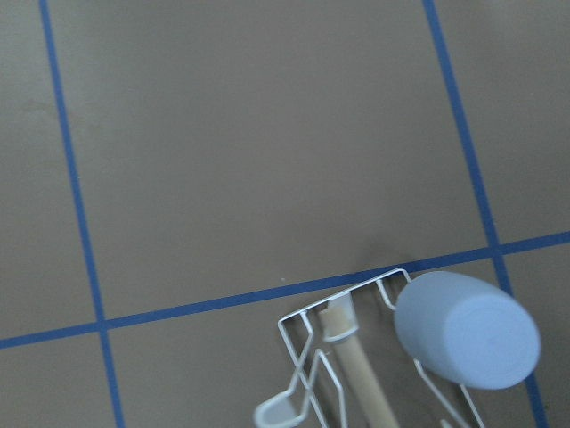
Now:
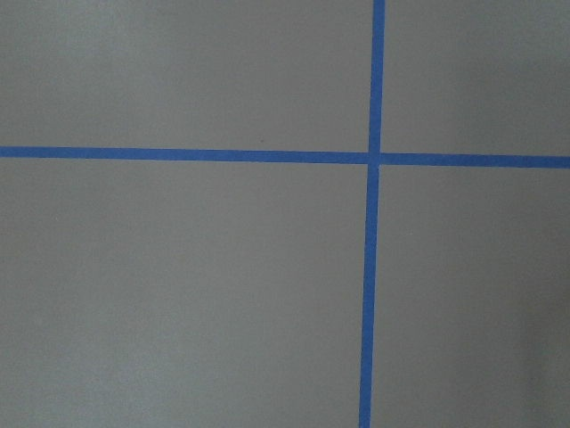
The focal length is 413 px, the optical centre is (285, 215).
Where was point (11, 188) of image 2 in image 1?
out of view
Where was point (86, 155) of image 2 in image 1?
out of view
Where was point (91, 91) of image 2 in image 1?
out of view
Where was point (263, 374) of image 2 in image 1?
out of view
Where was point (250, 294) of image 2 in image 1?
out of view
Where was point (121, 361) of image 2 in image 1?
out of view
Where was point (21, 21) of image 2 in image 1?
out of view
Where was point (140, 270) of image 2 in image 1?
out of view
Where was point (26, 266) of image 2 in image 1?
out of view
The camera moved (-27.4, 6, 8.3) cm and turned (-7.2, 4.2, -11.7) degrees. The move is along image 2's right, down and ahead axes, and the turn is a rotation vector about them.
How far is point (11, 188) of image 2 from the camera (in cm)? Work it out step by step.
Same point in image 1: out of view, so can't triangulate
Depth ≈ 37.9 cm
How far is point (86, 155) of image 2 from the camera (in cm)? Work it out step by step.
Same point in image 1: out of view, so can't triangulate
Depth ≈ 37.3 cm
